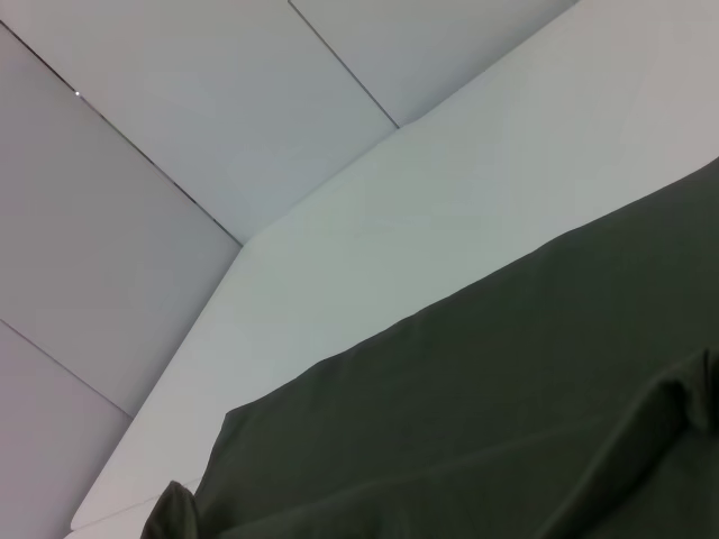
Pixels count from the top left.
The picture puts the point at x=544, y=386 at a depth of 0.380 m.
Between the point at x=399, y=75 and the point at x=612, y=220, the lens is nearest to the point at x=612, y=220.
When the point at x=254, y=97 and the point at x=654, y=356 are compared by camera distance, the farther is the point at x=254, y=97.
The estimated depth of the point at x=621, y=280 from the camera is 0.396 m.
The point at x=551, y=382 sits 0.379 m from the camera.
